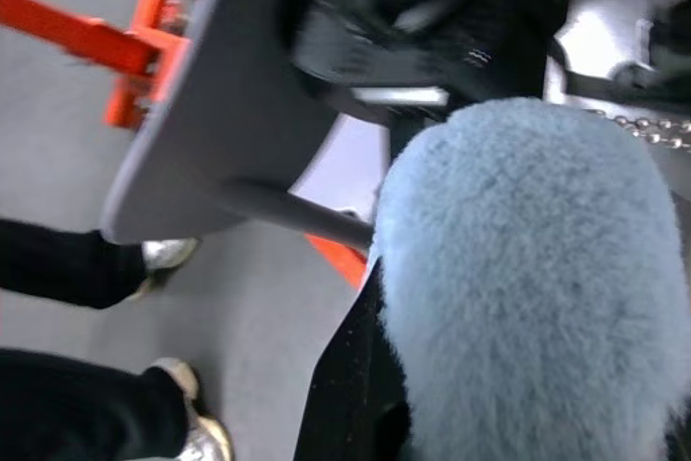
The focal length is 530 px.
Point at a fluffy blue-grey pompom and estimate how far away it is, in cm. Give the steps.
Pixel: (535, 301)
Edge pixels: (380, 314), (690, 314)
Size in the image = 690 − 380 = 310 px
Real size ≈ 3.6 cm
Distance from the camera = focal length × real size ÷ size in the image = 530 × 3.6 ÷ 310 = 6.2 cm
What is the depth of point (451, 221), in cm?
6.3
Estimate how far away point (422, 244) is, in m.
0.06
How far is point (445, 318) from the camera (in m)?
0.06
